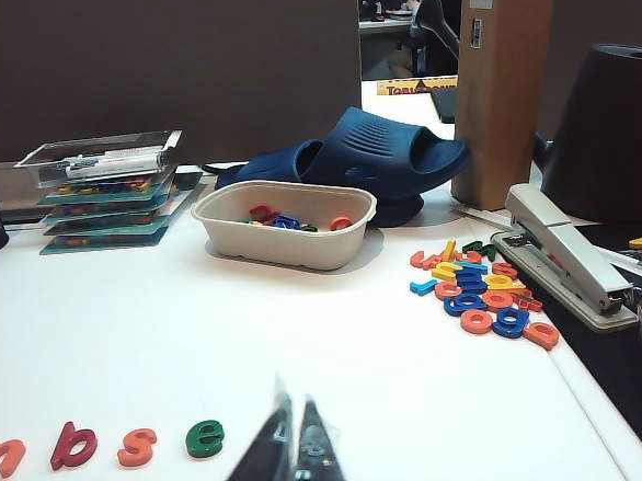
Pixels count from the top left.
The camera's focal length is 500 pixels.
To point straight at the green rounded plastic letter, the robot's hand shifts in its camera picture down.
The gripper's remaining advance to be level with the green rounded plastic letter is 5 inches.
In the photo, the green rounded plastic letter is found to the left of the gripper.
